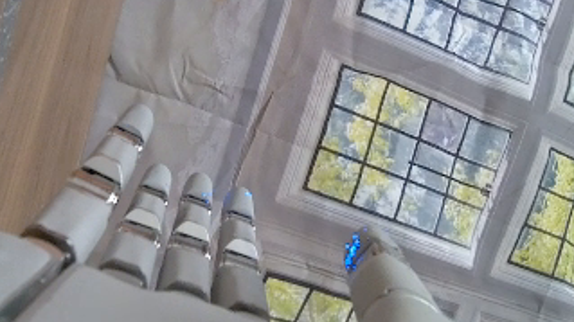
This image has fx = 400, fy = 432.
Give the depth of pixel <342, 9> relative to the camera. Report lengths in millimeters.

Pixel <342, 9> appears at a camera distance of 561 mm.

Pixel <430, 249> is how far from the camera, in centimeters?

The camera sees pixel <430, 249> at a depth of 60 cm.

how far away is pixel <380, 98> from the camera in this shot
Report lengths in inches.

Pixel <380, 98> lies at roughly 22 in from the camera.

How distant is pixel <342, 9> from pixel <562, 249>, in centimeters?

Straight-line distance, pixel <562, 249> to pixel <342, 9>: 47 cm.

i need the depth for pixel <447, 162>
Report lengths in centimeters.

The depth of pixel <447, 162> is 60 cm.

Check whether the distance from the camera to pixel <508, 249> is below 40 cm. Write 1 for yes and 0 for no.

0

